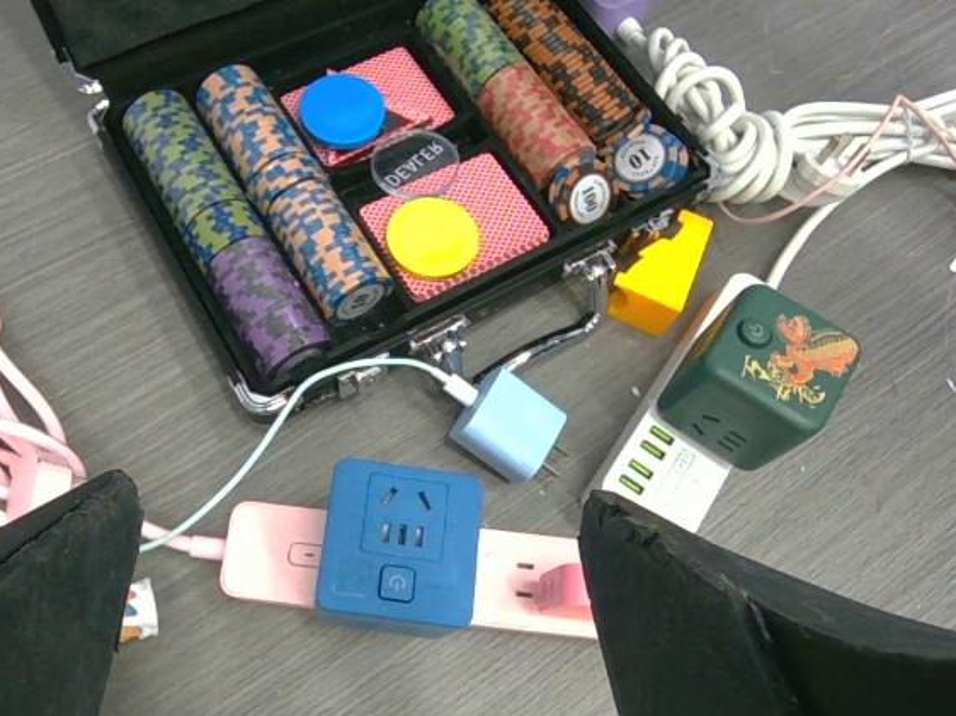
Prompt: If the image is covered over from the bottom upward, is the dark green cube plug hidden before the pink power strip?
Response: No

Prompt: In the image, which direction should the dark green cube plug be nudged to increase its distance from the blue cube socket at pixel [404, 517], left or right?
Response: Right

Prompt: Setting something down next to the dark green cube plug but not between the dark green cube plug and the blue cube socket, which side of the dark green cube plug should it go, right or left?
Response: Right

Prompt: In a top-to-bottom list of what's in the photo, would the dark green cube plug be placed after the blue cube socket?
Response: No

